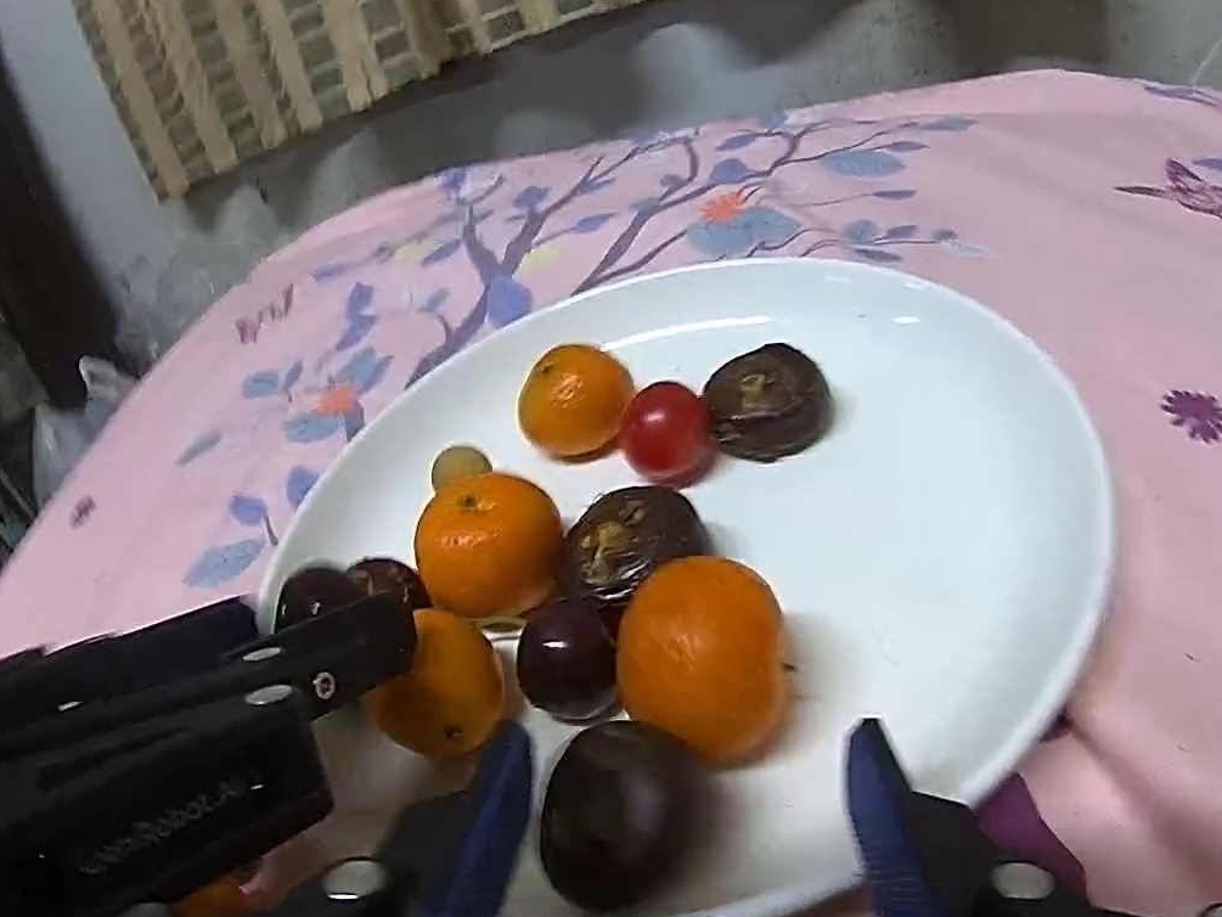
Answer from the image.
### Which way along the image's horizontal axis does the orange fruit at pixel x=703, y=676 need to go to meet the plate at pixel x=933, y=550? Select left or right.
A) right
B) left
A

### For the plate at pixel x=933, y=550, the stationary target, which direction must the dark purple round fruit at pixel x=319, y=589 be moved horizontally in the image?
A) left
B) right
B

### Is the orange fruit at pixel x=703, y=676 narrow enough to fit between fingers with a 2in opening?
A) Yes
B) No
A

